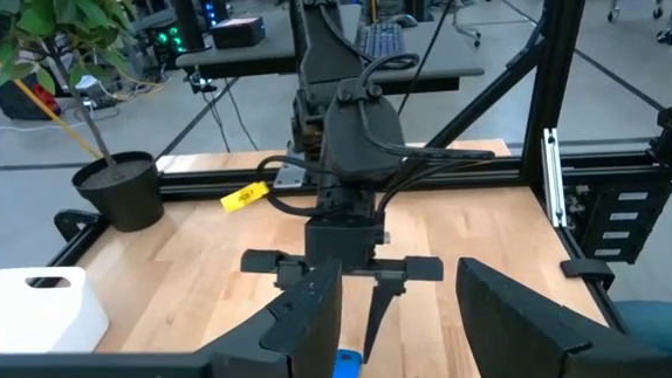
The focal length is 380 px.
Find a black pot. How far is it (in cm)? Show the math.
Location: (115, 186)
Edge pixels: (111, 165), (132, 231)
Size in the image = √((132 − 111)² + (231 − 165)²) = 69 px
Actual size ≈ 11.1 cm
Distance = focal length × actual size / size in the image = 380 × 11.1 / 69 = 61.1 cm
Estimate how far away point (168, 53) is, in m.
4.979
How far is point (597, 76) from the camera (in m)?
3.619
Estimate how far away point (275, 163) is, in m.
0.758
